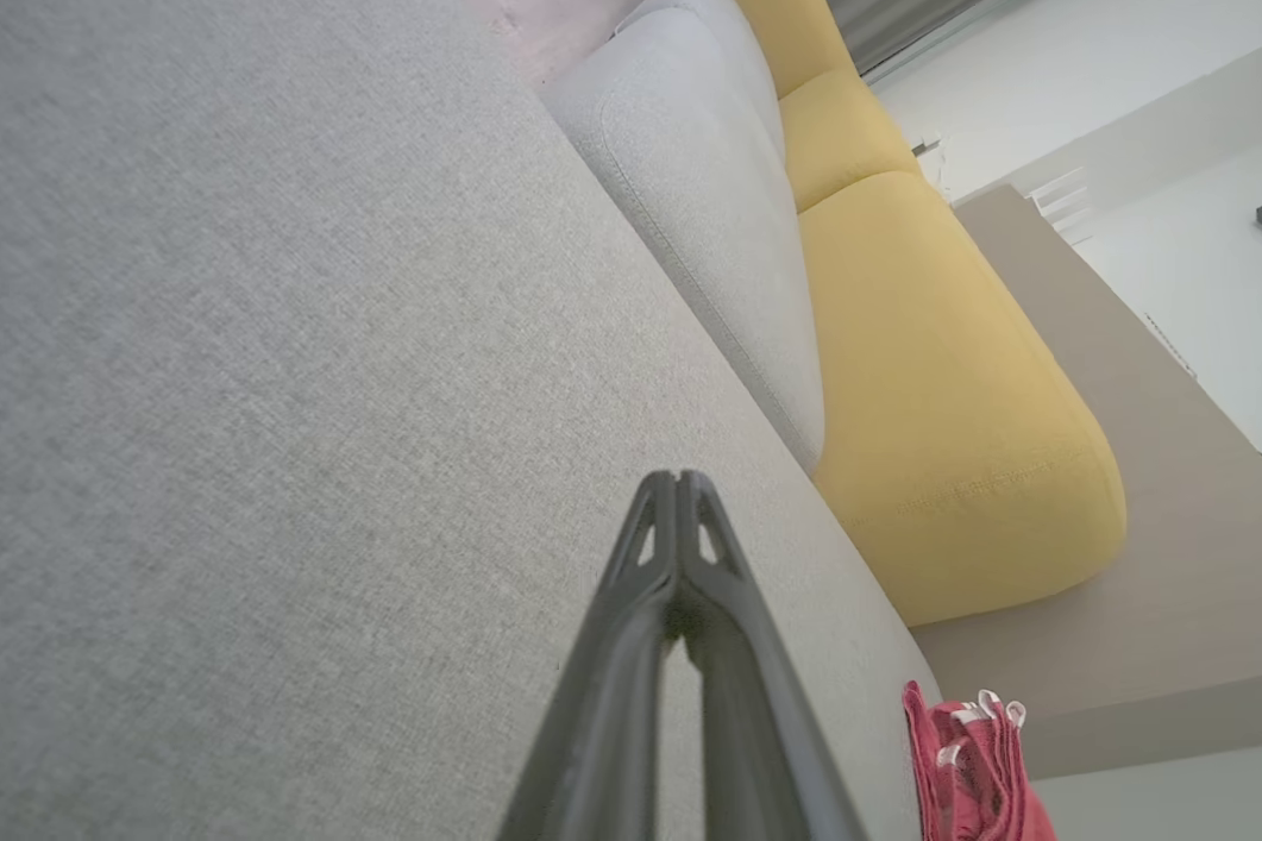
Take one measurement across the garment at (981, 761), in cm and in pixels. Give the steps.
Actual size ≈ 8.4 cm
Opposite edges: (915, 771), (1022, 755)
Size in pixels = √((1022 - 915)² + (771 - 755)²) = 108 px
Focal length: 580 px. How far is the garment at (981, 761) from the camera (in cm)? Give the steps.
Distance from the camera = focal length × actual size / size in pixels = 580 × 8.4 / 108 = 45.1 cm
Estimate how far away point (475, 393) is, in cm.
21.9
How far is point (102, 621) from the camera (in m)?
0.12
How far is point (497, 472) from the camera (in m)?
0.21
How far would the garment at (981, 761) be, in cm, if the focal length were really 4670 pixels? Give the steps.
Distance from the camera = focal length × actual size / size in pixels = 4670 × 8.4 / 108 = 363.2 cm
